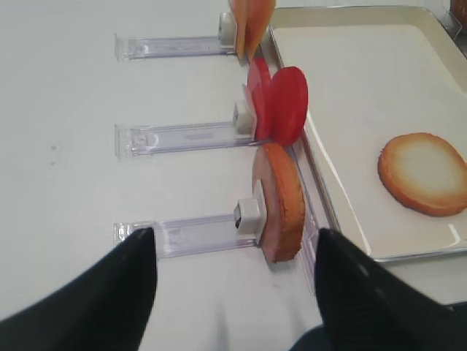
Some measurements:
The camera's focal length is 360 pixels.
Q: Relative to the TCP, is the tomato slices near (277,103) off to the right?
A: yep
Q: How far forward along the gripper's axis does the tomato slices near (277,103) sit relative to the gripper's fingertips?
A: 24.4 centimeters
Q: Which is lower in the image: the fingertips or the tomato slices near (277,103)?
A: the fingertips
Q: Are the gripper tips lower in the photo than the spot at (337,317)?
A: nope
